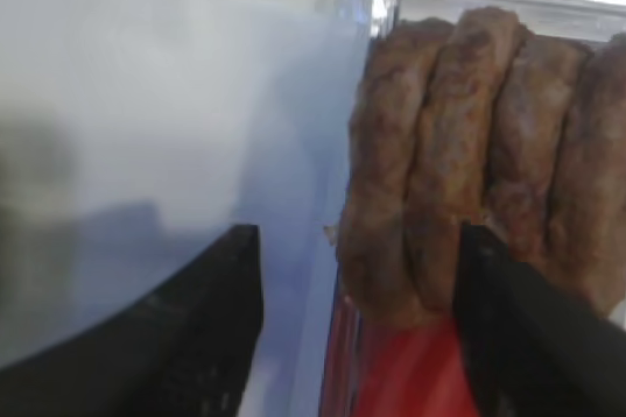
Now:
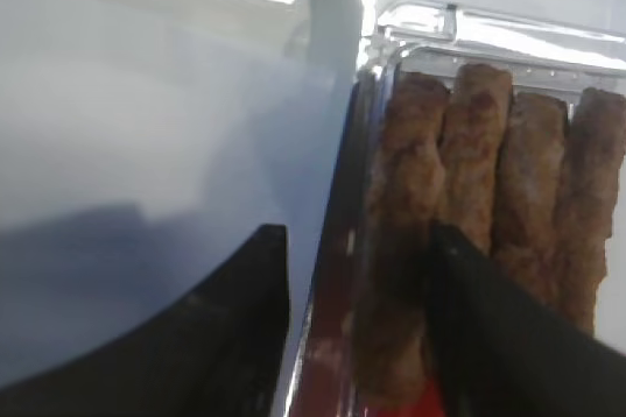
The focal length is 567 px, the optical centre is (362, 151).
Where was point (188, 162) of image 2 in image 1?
[227, 114]
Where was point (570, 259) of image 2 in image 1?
[576, 197]
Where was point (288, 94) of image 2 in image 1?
[315, 51]
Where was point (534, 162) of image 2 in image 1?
[532, 100]
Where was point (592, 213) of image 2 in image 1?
[599, 151]
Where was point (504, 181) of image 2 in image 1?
[498, 118]
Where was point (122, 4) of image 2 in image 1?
out of view
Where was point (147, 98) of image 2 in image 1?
[189, 58]
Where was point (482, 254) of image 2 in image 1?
on the gripper
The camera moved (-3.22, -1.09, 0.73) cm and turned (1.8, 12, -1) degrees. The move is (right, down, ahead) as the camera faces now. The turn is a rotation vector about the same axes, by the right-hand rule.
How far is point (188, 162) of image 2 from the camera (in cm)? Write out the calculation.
Match in image 1: (227, 114)
Lens distortion: small
Without the rotation = (227, 114) rotated by (-1.8, -12, 1) degrees = (94, 126)
Disparity in x = 94 - 188 = -94 px
Pixels from centre = 94 - 362 = -268 px
Depth = (focal length * move right - pixels from centre * move ahead) / disparity = (567 * (-3.22) - (-268) * 0.73) / (-94) = (-1825.74 - (-195.64)) / (-94) = -1630.1 / (-94) = 17.3 cm
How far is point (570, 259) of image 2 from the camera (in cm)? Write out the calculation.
Match in image 1: (576, 197)
Lens distortion: small
Without the rotation = (576, 197) rotated by (-1.8, -12, 1) degrees = (448, 215)
Disparity in x = 448 - 570 = -122 px
Pixels from centre = 448 - 362 = 86 px
Depth = (focal length * move right - pixels from centre * move ahead) / disparity = (567 * (-3.22) - 86 * 0.73) / (-122) = (-1825.74 - 62.78) / (-122) = -1888.52 / (-122) = 15.5 cm
